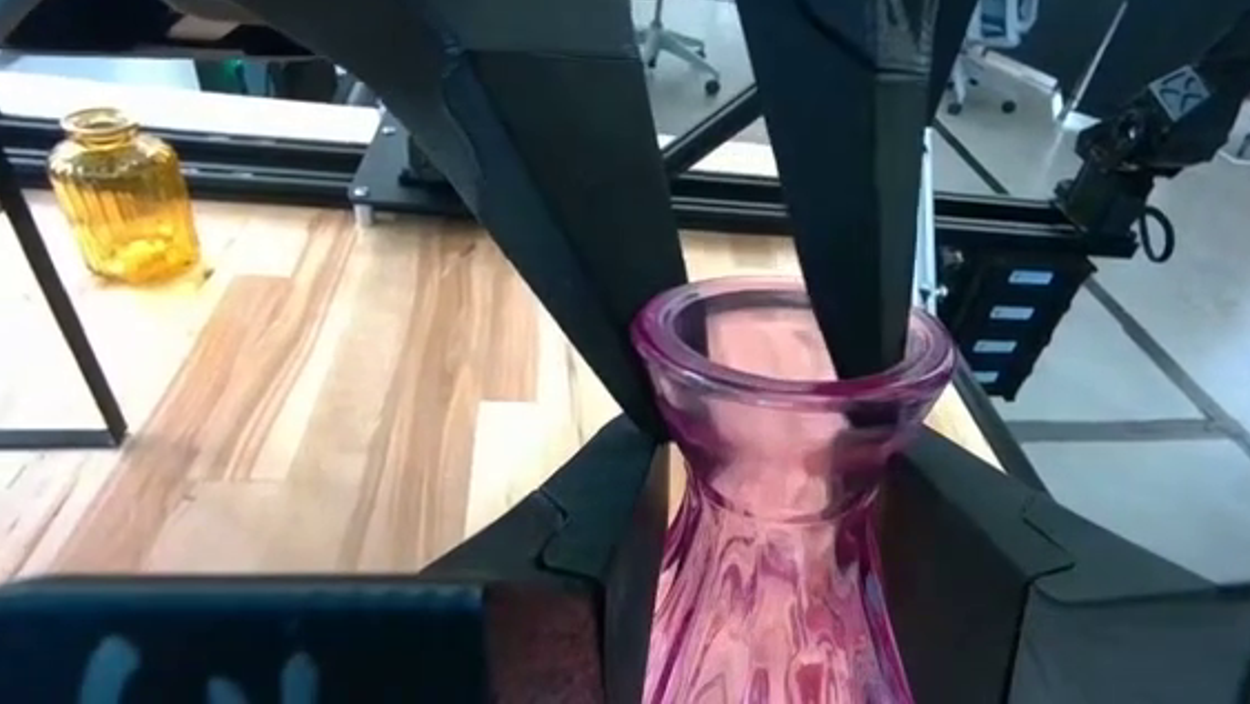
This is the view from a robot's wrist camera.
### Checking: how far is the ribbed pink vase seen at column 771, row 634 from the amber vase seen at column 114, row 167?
Around 49.3 cm.

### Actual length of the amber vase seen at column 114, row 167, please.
Around 10.2 cm.

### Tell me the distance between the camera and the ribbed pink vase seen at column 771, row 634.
Around 8.7 cm.

